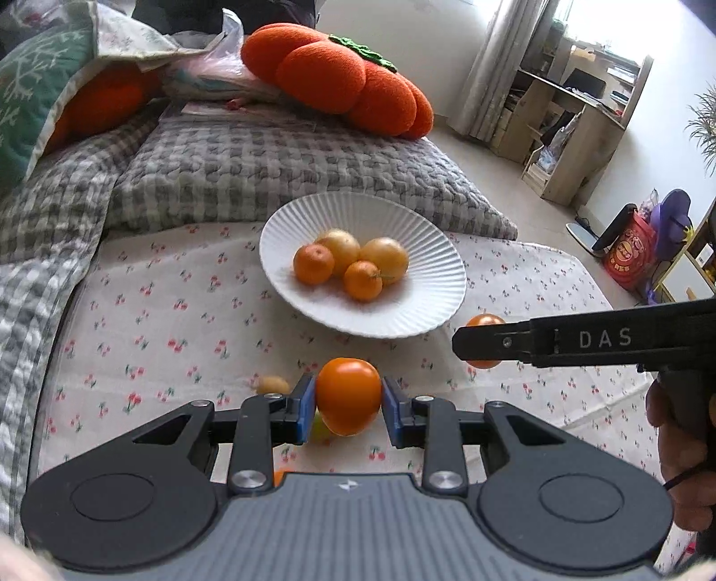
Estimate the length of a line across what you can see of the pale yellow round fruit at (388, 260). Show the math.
Real size: about 4.9 cm
Edges: (369, 241), (403, 276)
Size in pixels = sqrt((403 - 369)^2 + (276 - 241)^2) = 49 px
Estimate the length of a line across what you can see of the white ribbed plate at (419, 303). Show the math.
Real size: about 20.6 cm
Edges: (262, 232), (463, 298)
Size in pixels = sqrt((463 - 262)^2 + (298 - 232)^2) = 212 px
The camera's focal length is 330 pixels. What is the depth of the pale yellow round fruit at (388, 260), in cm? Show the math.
Distance from the camera = focal length * real size / size in pixels = 330 * 4.9 / 49 = 33.0 cm
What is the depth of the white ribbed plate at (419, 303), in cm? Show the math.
Distance from the camera = focal length * real size / size in pixels = 330 * 20.6 / 212 = 32.1 cm
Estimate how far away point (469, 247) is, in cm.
44.5
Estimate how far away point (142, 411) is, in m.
0.216
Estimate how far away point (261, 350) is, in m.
0.278
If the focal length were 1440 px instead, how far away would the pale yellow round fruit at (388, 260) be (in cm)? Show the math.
Distance from the camera = focal length * real size / size in pixels = 1440 * 4.9 / 49 = 144.0 cm
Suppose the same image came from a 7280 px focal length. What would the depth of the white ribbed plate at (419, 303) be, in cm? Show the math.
Distance from the camera = focal length * real size / size in pixels = 7280 * 20.6 / 212 = 707.4 cm
